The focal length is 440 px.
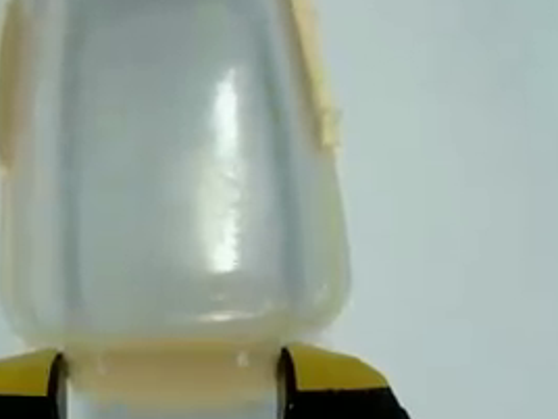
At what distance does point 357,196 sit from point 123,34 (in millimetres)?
136

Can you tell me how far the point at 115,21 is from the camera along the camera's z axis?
0.180 metres

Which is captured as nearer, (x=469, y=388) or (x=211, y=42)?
(x=211, y=42)

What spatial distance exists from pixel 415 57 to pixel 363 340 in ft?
0.511

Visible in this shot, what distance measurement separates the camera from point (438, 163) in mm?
227

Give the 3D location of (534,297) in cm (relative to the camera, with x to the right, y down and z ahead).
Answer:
(14.9, 5.4, 22.0)

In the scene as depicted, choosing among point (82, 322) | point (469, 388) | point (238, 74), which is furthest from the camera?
point (469, 388)

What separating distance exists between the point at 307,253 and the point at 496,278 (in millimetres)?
118

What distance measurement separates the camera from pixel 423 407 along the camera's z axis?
0.663ft

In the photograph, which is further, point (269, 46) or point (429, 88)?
point (429, 88)

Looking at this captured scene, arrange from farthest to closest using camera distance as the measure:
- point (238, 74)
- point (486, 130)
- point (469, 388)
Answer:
point (486, 130)
point (469, 388)
point (238, 74)

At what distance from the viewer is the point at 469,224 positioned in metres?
0.223

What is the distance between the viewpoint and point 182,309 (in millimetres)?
160

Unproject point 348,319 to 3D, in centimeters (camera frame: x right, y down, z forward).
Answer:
(3.5, 5.3, 20.6)

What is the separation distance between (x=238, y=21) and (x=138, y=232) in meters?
0.103

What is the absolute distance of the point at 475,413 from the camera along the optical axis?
0.204 m

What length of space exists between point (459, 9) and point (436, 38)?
35mm

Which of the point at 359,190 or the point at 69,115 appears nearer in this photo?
the point at 69,115

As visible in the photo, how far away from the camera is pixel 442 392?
0.205 m

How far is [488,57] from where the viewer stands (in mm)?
246

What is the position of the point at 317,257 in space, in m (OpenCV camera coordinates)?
(0.016, 0.020, 0.183)

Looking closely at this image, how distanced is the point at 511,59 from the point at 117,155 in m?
0.245

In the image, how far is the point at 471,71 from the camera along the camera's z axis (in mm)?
242
